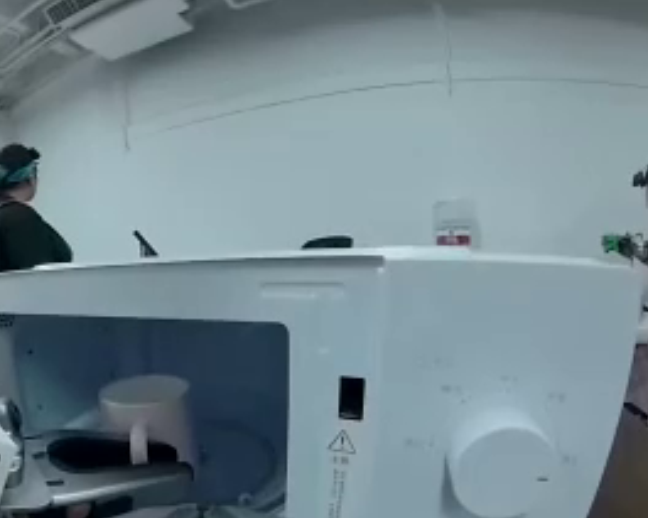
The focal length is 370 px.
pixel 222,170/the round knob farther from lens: pixel 222,170
